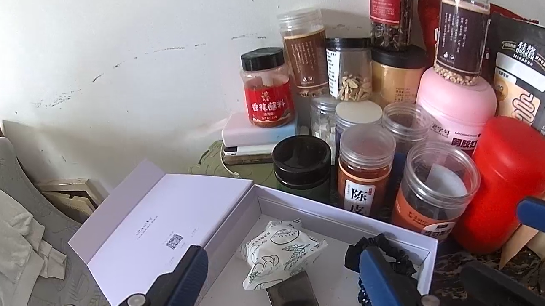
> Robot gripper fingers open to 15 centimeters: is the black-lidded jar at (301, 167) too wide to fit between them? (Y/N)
N
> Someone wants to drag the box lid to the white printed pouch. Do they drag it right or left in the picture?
right
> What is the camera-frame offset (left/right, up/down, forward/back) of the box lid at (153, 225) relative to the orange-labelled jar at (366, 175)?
left: 29.5 centimeters; down: 7.5 centimeters; forward: 7.1 centimeters
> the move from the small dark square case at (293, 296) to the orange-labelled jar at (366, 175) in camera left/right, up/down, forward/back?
right: 8.4 centimeters; up: 13.2 centimeters; forward: 2.4 centimeters
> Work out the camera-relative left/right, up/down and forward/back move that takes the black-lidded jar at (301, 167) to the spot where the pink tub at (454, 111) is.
right: 19.0 centimeters; up: 6.9 centimeters; back: 6.9 centimeters
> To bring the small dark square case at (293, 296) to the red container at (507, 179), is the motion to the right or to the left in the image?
right
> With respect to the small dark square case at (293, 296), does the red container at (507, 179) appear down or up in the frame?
up
